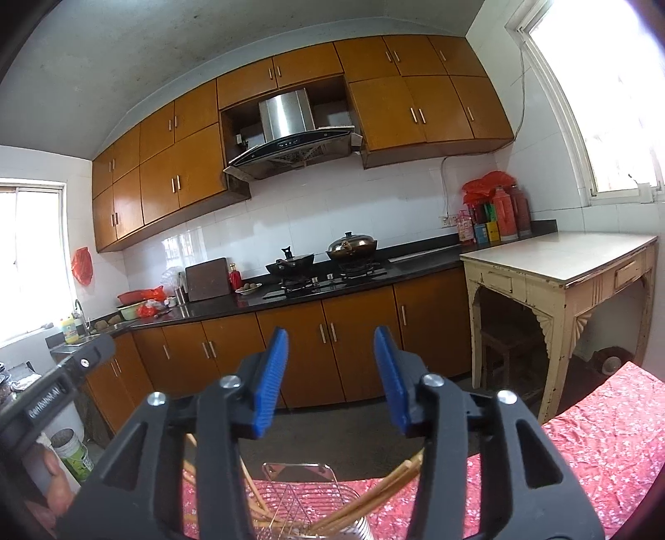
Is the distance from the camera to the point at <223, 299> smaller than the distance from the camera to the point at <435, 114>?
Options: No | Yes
No
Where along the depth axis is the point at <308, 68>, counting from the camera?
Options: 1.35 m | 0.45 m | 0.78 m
1.35 m
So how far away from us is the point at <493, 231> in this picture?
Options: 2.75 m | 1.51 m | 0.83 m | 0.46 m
1.51 m
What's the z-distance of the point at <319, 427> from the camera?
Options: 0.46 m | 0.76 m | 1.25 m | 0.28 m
1.25 m
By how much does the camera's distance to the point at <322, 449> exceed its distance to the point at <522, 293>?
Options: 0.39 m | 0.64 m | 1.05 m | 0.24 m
0.39 m
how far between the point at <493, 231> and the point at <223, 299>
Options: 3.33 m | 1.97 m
1.97 m
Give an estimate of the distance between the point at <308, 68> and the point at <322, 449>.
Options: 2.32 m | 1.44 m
2.32 m
